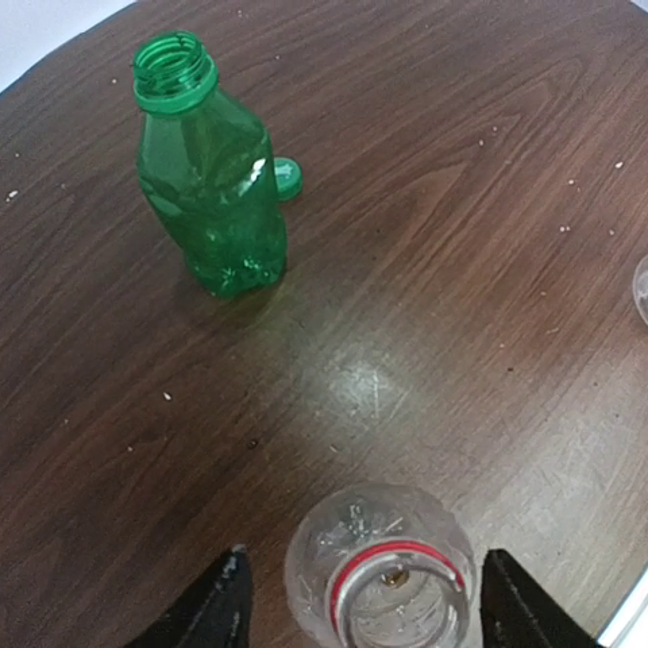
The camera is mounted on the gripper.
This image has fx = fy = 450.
If the rule is 'grab the bottle seen at 204,161 unless it is closer to the camera than the green cap seen at 290,181', should the bottle seen at 204,161 be grabbed? -> no
From the camera's view, which way, left or right, would the gripper need to slide to meet the bottle seen at 204,161? -> left
